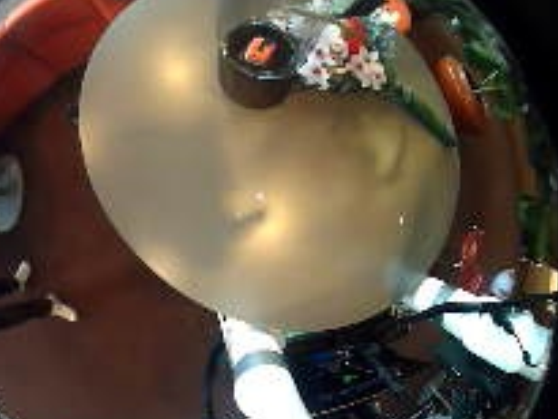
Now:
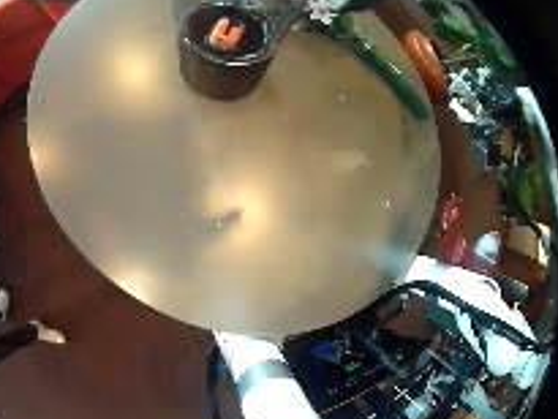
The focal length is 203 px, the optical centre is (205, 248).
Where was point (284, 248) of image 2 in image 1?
[297, 250]
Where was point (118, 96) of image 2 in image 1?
[162, 97]
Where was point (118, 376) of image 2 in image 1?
[122, 362]
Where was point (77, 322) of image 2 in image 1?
[92, 304]
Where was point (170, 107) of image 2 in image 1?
[206, 111]
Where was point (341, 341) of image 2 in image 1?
[342, 352]
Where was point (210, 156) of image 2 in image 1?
[239, 158]
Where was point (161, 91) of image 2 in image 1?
[200, 96]
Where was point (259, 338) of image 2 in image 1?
[264, 334]
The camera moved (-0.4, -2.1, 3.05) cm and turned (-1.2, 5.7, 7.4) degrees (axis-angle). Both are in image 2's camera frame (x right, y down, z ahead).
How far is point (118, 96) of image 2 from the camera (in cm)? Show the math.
Match in image 1: (162, 97)
Lens distortion: too large to triangulate
Estimated depth ~ 23.2 cm
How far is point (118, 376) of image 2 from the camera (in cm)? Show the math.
Match in image 1: (122, 362)
Lens distortion: too large to triangulate
Estimated depth ~ 114.5 cm
